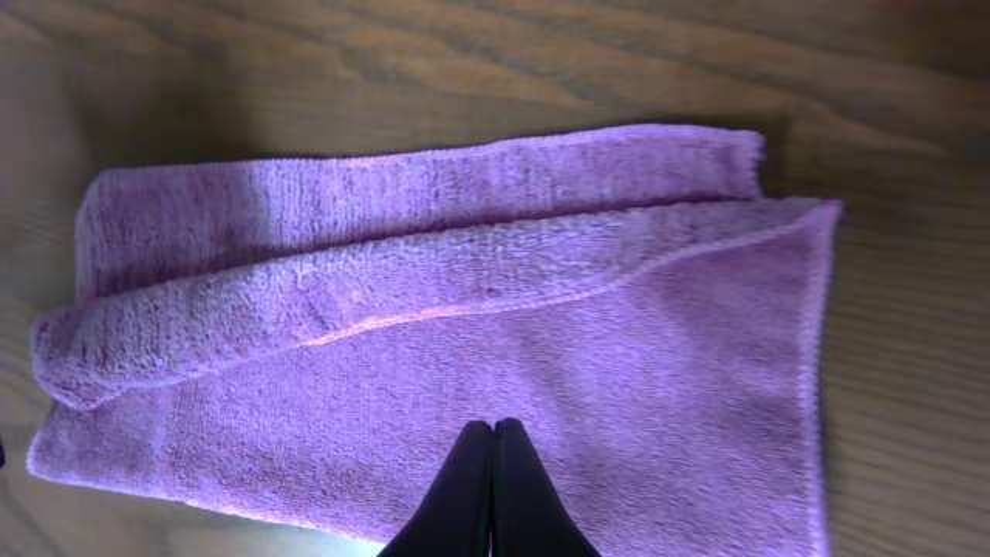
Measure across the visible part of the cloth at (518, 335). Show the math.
Actual size ≈ 29.9 cm
Edge pixels: (44, 318), (815, 346)
Apparent size = √((815 − 44)² + (346 − 318)²) = 772 px
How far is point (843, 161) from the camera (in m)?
0.16
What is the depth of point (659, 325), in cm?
17.1
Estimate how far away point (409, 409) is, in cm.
19.4
